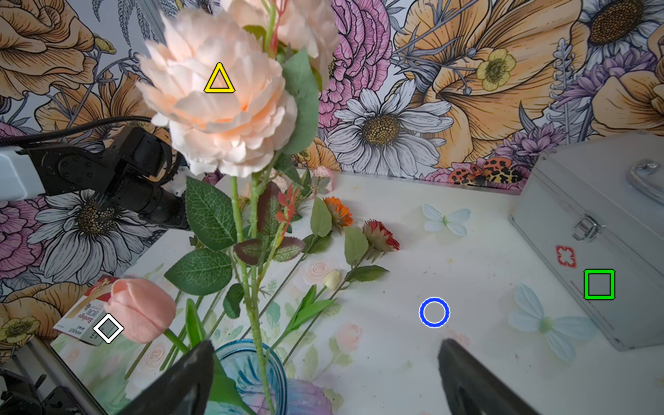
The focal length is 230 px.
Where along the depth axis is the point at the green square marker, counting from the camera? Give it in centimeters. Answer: 33.5
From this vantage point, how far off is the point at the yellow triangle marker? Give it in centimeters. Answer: 9.9
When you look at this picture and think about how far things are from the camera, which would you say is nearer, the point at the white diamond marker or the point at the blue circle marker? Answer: point at the blue circle marker
